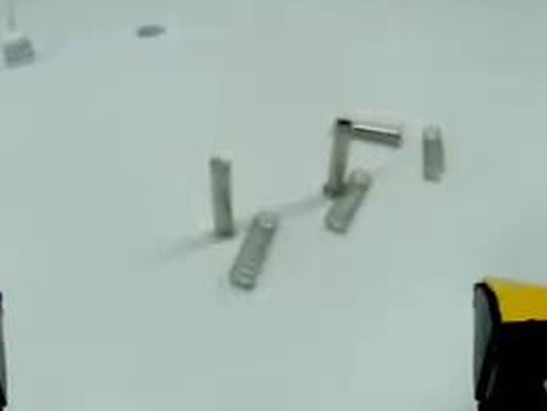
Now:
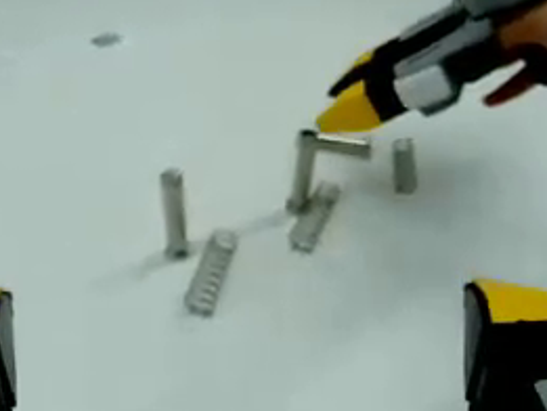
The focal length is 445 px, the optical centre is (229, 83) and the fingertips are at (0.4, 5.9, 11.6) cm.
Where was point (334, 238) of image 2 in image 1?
[367, 220]
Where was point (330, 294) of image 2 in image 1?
[363, 275]
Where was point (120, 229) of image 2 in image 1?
[168, 212]
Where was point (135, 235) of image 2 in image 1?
[179, 218]
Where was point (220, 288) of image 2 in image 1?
[262, 267]
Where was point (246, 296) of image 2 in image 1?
[285, 276]
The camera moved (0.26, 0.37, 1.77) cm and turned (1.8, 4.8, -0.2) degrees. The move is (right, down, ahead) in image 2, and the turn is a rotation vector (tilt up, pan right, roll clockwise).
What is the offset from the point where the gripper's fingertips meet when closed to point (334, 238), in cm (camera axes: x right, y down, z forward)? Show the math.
Match in image 1: (367, 220)
Lens distortion: too large to triangulate
Depth ≈ 25.8 cm
Right of the camera ≈ 6.5 cm
Down from the camera ≈ 9.5 cm
Offset = (right, down, depth) − fingertips = (6.5, 9.5, 25.8) − (0.4, 5.9, 11.6) = (6.1, 3.6, 14.2) cm
Would the fingertips close on that exact spot? no
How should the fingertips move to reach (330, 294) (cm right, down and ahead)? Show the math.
Match in image 1: (363, 275)
Lens distortion: too large to triangulate
Depth ≈ 21.8 cm
Right of the camera ≈ 5.5 cm
Down from the camera ≈ 11.5 cm
Offset = (right, down, depth) − fingertips = (5.5, 11.5, 21.8) − (0.4, 5.9, 11.6) = (5.1, 5.6, 10.2) cm
Would the fingertips close on that exact spot? no
